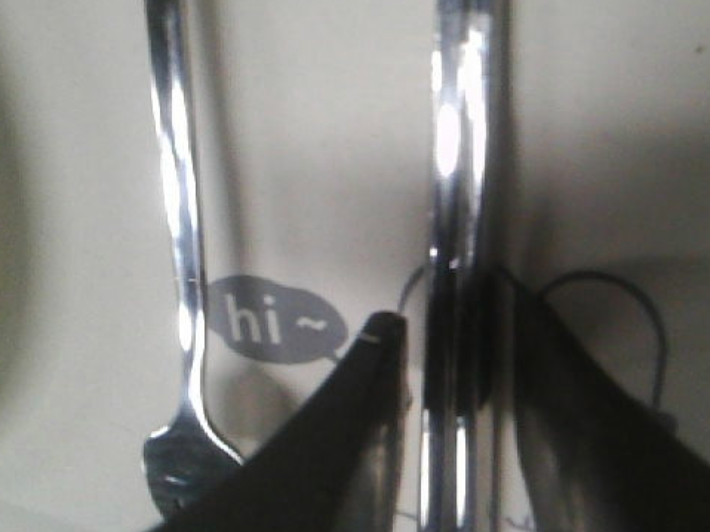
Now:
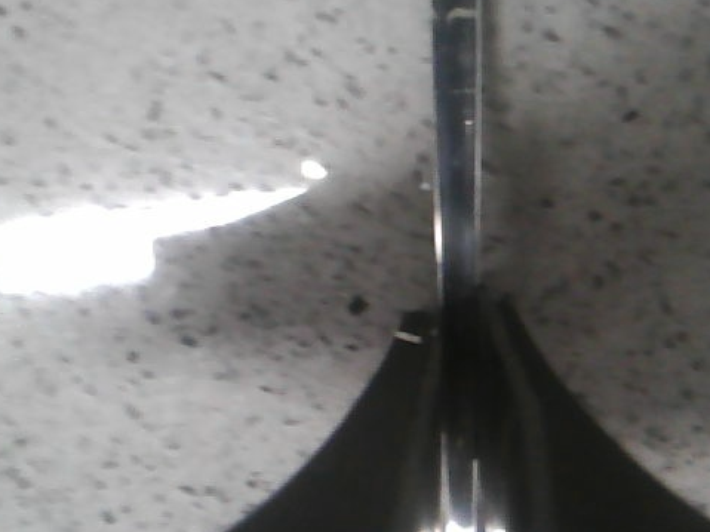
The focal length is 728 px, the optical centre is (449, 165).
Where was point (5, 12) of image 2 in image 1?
out of view
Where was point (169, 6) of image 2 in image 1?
out of view
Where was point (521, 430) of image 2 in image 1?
on the gripper
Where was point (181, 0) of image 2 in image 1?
out of view
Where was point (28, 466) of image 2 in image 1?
out of view
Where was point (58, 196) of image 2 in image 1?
out of view
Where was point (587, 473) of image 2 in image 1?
on the gripper
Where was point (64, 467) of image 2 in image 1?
out of view
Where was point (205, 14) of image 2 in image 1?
out of view
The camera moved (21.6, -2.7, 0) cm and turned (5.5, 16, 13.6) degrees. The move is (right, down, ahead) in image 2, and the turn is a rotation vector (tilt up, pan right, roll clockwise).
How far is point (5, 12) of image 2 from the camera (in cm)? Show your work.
Match in image 1: out of view, so can't triangulate
Estimated depth ≈ 11.2 cm
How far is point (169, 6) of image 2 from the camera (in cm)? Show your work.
Match in image 1: out of view, so can't triangulate
Estimated depth ≈ 11.2 cm
